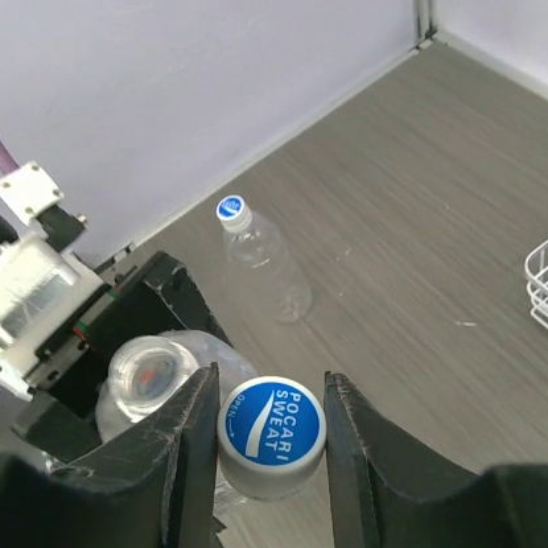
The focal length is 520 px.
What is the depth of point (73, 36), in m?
0.63
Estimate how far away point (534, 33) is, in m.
0.73
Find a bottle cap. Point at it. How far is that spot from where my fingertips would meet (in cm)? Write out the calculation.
Where the fingertips would meet: at (274, 378), depth ≈ 14.9 cm
Bottle cap: at (272, 423), depth ≈ 13.3 cm
Forward = object depth − fingertip depth = 13.3 − 14.9 = -1.6 cm
Right of the fingertips ≈ 0.0 cm
Down from the fingertips ≈ 0.9 cm
Straight-line distance = √(forward² + right² + down²) = √((-1.6)² + 0.0² + 0.9²) = 1.8 cm
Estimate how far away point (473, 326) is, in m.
0.60
